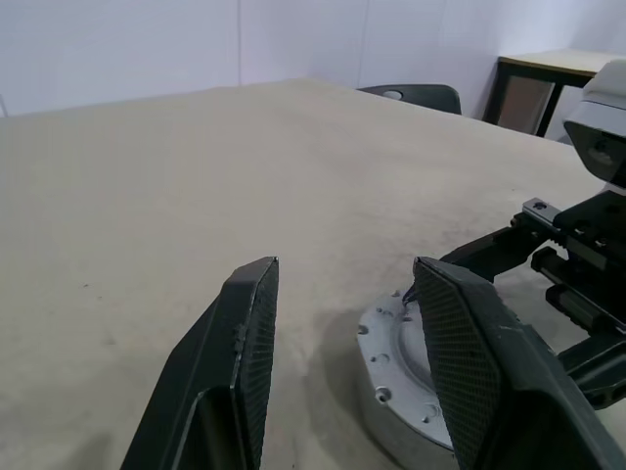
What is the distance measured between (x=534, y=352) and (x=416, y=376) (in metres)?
0.106

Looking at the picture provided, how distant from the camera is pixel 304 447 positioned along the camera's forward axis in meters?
0.167

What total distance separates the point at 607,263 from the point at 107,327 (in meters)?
0.249

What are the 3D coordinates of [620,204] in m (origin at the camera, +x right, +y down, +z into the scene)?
(0.135, -0.015, 0.166)

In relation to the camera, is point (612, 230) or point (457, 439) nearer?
point (457, 439)

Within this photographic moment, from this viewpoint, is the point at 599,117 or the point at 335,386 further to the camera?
the point at 335,386

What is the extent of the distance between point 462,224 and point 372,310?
19.7 centimetres

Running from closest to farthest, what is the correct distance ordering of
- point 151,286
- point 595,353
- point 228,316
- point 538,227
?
1. point 228,316
2. point 595,353
3. point 538,227
4. point 151,286

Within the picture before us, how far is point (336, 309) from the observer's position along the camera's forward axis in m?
0.241

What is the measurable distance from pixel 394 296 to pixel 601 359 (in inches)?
3.59

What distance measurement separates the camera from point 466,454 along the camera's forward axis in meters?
0.072

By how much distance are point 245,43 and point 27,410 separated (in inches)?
30.35

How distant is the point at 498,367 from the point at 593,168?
0.147 meters

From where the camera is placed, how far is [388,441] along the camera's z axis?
15.8cm

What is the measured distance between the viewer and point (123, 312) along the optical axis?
0.747 feet

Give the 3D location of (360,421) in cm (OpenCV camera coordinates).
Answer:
(2.3, 8.6, 17.9)

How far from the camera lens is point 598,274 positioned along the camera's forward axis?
6.56 inches

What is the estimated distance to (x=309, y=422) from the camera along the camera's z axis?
17.8 cm

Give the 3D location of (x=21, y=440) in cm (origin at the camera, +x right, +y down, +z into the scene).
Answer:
(-12.3, 8.6, 16.2)

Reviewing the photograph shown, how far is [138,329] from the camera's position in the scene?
0.713ft

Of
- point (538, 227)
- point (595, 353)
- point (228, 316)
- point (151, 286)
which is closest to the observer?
point (228, 316)

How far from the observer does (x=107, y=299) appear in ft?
0.776

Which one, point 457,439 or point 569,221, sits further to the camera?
point 569,221
